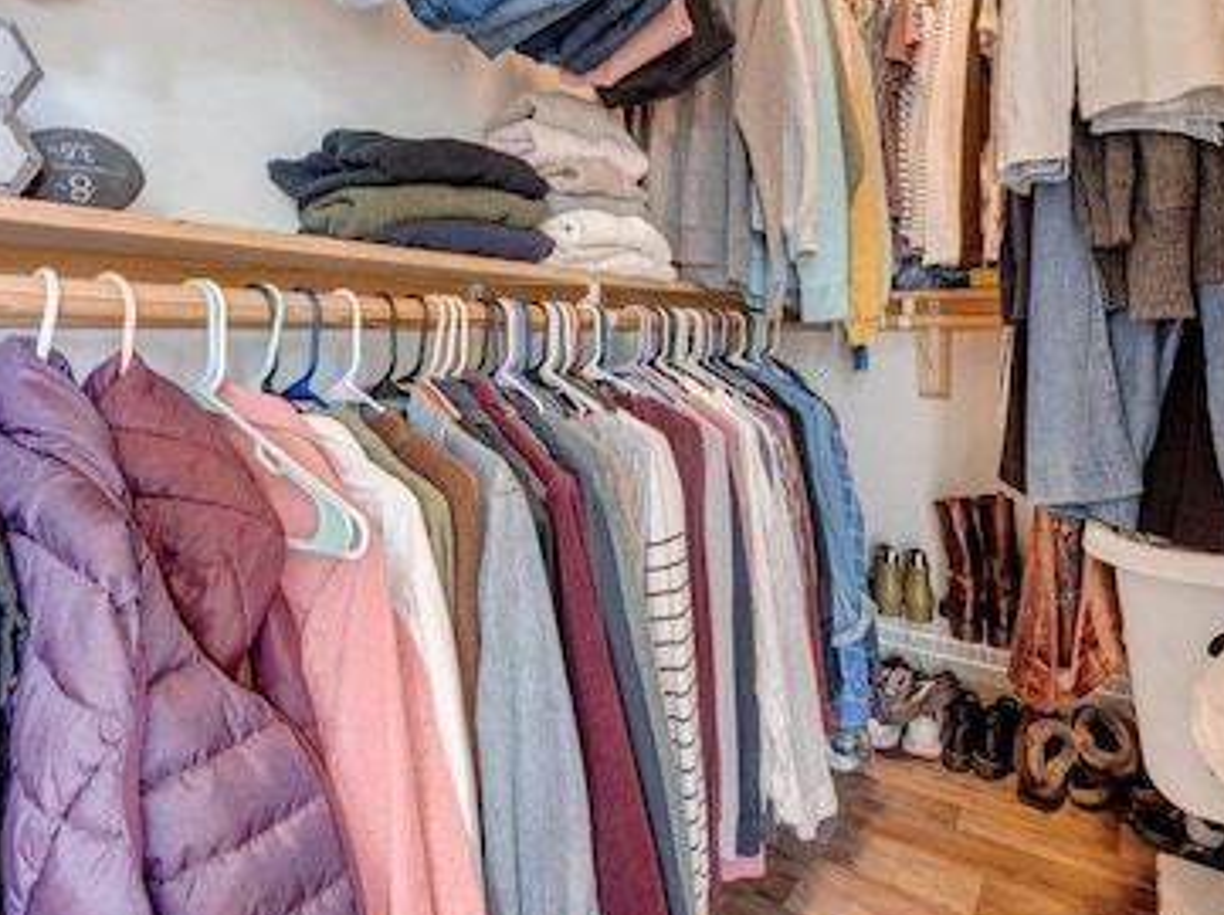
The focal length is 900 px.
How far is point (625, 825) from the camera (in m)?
0.97
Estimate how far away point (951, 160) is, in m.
1.75
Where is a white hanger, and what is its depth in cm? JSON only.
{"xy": [327, 503], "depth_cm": 82.5}
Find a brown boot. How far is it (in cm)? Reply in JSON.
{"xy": [1001, 567], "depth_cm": 212.2}
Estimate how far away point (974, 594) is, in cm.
214.8
